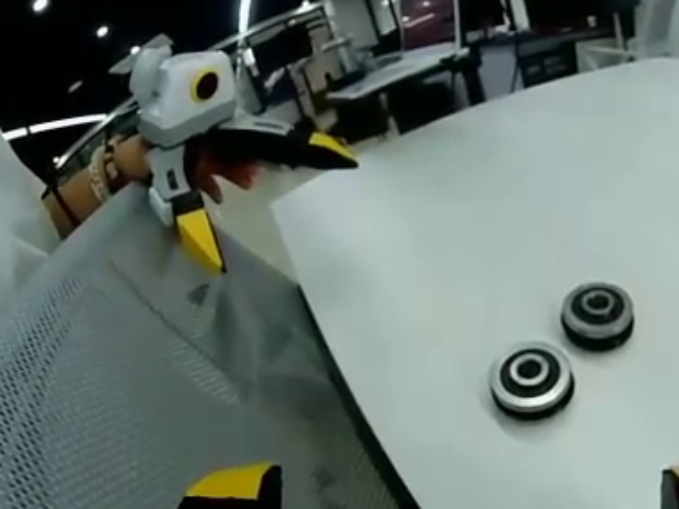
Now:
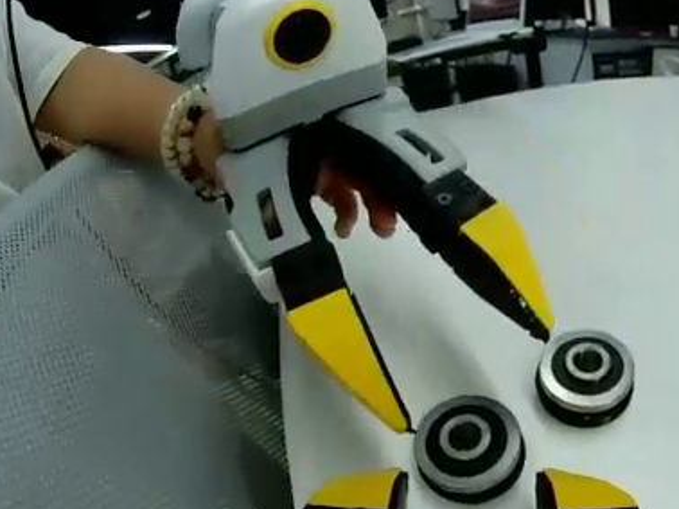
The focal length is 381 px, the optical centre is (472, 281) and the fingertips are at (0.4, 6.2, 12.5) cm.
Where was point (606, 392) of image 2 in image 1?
[614, 321]
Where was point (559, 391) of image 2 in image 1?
[580, 324]
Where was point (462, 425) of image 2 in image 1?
[525, 362]
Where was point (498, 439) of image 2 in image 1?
[553, 369]
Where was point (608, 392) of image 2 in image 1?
[616, 321]
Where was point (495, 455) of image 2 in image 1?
[553, 380]
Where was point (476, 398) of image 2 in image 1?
[527, 343]
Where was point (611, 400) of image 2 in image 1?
[619, 327]
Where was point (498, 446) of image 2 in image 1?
[554, 373]
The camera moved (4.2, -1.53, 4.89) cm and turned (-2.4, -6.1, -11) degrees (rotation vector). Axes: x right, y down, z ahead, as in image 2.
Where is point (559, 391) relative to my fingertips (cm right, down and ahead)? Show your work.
Match in image 1: (580, 324)
Lens distortion: small
With the camera's turn undone = (580, 324) rotated by (2.4, 6.1, 11) degrees = (615, 334)
Parallax in y = 334 - 391 = -57 px
Pixels from centre = 334 - 281 = 53 px
Depth = (focal length * move down - pixels from centre * move ahead) / parallax = (381 * (-1.53) - 53 * 4.89) / (-57) = (-582.93 - 259.17) / (-57) = -842.1 / (-57) = 14.8 cm
Right of the camera: about 3.6 cm
Down from the camera: about 4.4 cm
Offset = (right, down, depth) - fingertips = (3.6, 4.4, 14.8) - (0.4, 6.2, 12.5) = (3.2, -1.8, 2.3) cm
Is that point where the fingertips would close? no
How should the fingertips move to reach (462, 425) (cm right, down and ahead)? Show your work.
Match in image 1: (525, 362)
Lens distortion: small
With the camera's turn undone = (525, 362) rotated by (2.4, 6.1, 11) degrees = (551, 359)
Parallax in x = 551 - 462 = 89 px
Pixels from centre = 551 - 472 = 79 px
Depth = (focal length * move right - pixels from centre * move ahead) / parallax = (381 * 4.2 - 79 * 4.89) / 89 = (1600.2 - 386.31) / 89 = 1213.89 / 89 = 13.6 cm
Right of the camera: about -0.4 cm
Down from the camera: about 5.4 cm
Offset = (right, down, depth) - fingertips = (-0.4, 5.4, 13.6) - (0.4, 6.2, 12.5) = (-0.8, -0.8, 1.1) cm
Is that point where the fingertips would close? maybe
